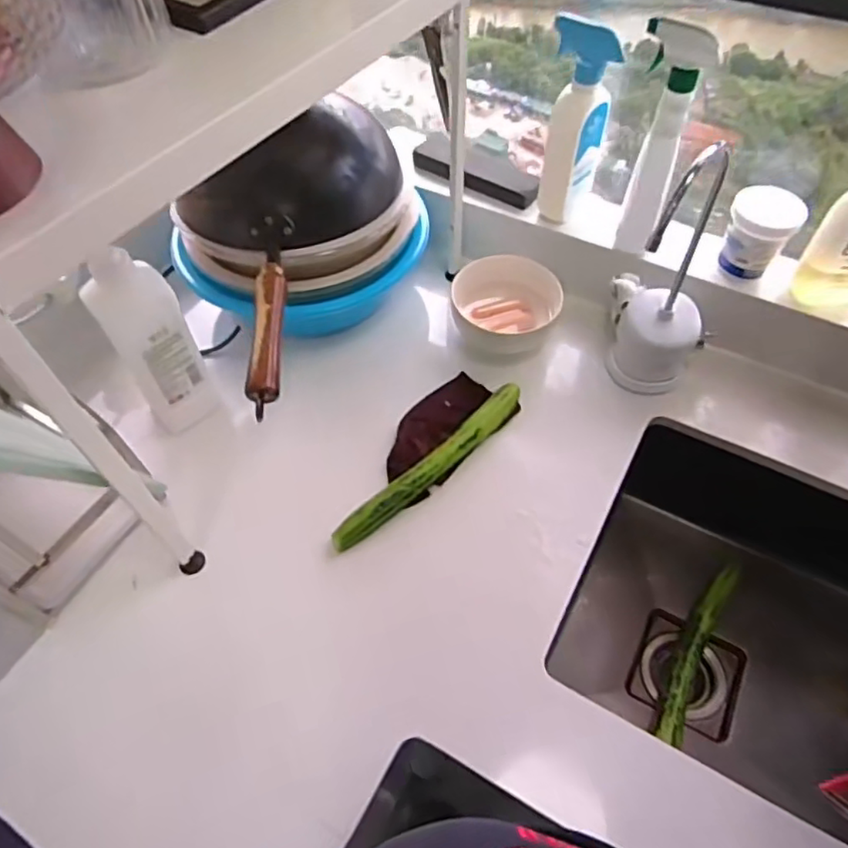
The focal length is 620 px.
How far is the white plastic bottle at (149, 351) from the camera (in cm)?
70.8
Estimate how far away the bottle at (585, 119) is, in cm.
77.5
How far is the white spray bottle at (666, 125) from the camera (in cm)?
73.4
